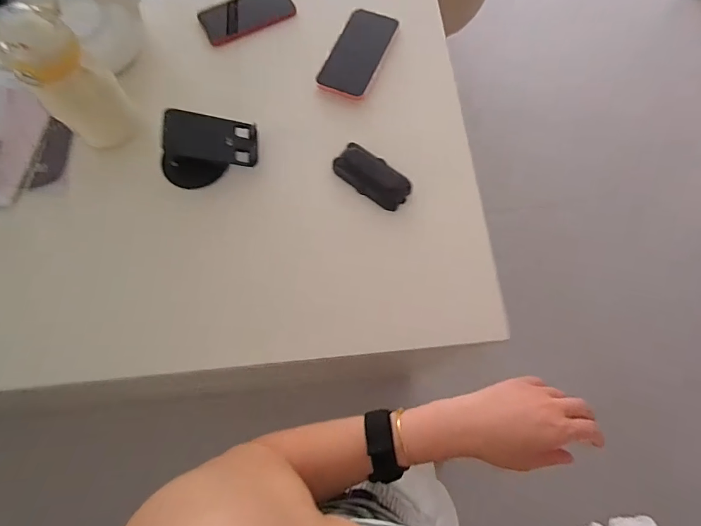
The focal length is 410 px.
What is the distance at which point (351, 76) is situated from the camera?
0.605 m

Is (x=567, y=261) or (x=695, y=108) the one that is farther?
(x=567, y=261)

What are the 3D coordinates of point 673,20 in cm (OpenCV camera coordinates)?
(157.0, -118.2, 197.6)

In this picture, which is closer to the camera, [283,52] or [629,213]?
[283,52]

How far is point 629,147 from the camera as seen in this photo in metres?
2.030

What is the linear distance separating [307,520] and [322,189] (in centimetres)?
51.1

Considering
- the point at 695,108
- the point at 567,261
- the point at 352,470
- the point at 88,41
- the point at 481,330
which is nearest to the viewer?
the point at 352,470

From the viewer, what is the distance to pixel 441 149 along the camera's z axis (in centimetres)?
69.8

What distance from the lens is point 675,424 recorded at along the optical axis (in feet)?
6.364

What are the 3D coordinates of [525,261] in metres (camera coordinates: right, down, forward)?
(1.057, -0.011, 2.450)

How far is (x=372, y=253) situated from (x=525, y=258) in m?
1.990

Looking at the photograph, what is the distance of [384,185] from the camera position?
54.5 cm

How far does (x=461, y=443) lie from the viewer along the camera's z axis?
0.363m

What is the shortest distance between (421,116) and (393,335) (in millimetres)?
387

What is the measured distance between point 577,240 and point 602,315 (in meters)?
0.434

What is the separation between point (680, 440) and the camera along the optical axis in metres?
1.924

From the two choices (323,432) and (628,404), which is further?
(628,404)

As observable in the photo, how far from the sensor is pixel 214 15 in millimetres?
656

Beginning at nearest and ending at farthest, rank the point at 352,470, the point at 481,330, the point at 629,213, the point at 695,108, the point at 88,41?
the point at 352,470 < the point at 88,41 < the point at 481,330 < the point at 695,108 < the point at 629,213

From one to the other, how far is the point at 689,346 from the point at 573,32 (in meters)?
1.696

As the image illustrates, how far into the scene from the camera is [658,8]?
6.613ft

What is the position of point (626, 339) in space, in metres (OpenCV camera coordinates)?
(1.458, 0.404, 2.145)

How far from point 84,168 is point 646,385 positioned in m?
2.501
